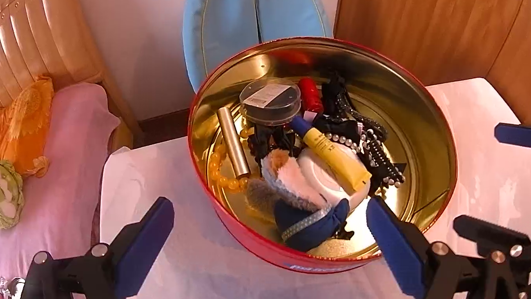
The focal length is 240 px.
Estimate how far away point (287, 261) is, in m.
0.167
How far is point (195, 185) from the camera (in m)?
0.259
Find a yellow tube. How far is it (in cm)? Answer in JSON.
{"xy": [350, 170], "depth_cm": 22.2}
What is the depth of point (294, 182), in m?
0.169
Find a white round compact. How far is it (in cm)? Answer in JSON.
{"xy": [320, 175], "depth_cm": 23.0}
